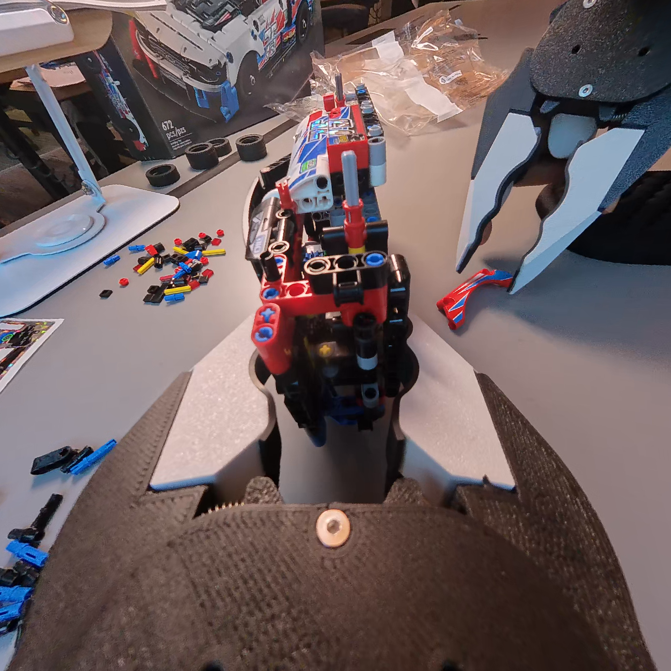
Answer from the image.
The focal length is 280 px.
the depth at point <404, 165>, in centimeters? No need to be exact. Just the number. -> 38
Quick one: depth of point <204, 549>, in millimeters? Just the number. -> 47
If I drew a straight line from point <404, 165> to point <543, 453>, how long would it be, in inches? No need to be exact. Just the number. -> 16
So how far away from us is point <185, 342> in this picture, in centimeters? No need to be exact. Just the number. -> 22
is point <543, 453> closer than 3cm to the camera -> nope
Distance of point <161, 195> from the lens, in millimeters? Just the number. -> 378
